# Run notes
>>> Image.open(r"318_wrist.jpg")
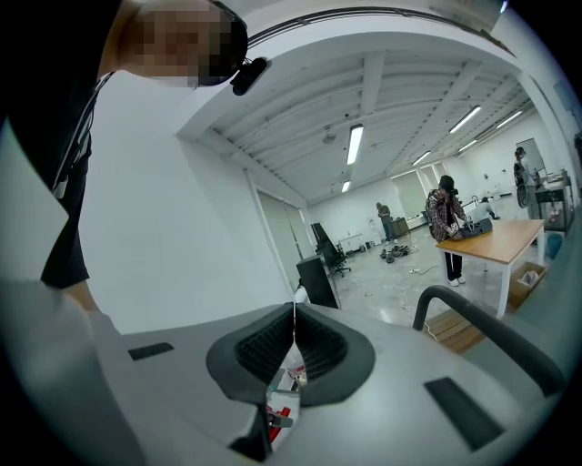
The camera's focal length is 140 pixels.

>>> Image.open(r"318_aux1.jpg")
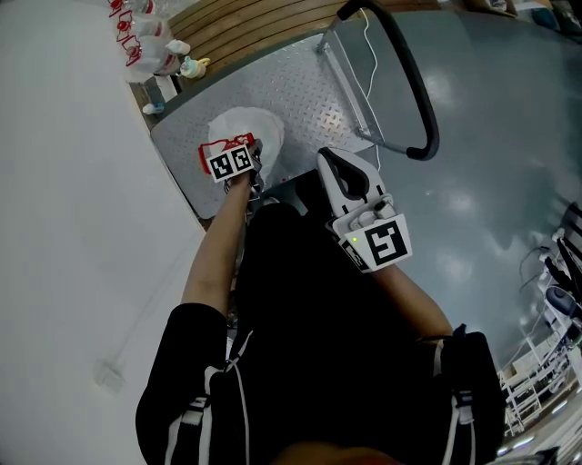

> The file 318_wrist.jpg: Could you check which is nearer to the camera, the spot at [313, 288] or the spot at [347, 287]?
spot at [313, 288]
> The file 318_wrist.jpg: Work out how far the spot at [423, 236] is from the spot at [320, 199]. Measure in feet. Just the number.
12.7
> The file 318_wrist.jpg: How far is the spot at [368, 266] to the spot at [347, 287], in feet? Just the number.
4.0
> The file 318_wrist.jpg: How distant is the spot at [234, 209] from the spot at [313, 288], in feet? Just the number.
5.2
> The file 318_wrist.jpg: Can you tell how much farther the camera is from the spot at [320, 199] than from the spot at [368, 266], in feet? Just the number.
4.9
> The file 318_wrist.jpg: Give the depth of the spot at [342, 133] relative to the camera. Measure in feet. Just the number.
6.6
